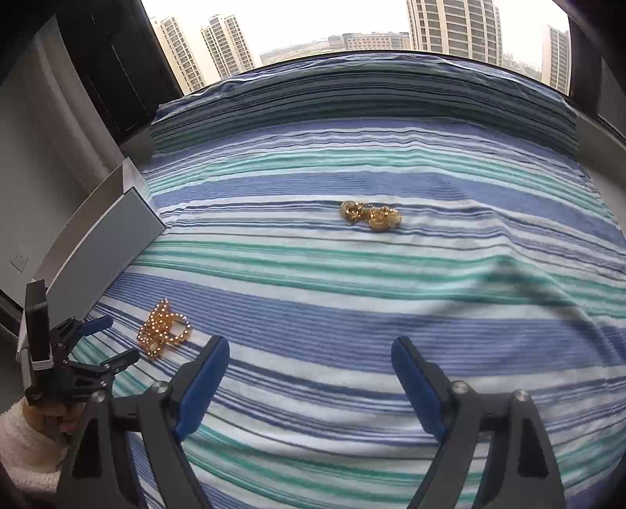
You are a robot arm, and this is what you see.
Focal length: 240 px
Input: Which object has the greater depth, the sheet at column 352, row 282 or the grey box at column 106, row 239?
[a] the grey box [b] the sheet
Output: [a] the grey box
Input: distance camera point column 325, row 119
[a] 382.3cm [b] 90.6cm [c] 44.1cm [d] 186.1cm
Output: [c] 44.1cm
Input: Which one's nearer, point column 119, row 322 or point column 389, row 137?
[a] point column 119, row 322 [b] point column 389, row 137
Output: [a] point column 119, row 322
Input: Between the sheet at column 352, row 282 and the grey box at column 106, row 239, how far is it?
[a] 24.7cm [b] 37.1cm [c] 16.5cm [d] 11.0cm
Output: [b] 37.1cm
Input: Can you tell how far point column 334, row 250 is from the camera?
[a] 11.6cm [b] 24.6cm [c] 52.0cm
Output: [b] 24.6cm
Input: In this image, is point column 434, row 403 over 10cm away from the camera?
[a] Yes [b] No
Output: [b] No
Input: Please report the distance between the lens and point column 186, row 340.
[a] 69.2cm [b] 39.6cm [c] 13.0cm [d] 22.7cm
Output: [d] 22.7cm
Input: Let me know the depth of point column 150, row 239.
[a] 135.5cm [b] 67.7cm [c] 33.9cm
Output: [c] 33.9cm
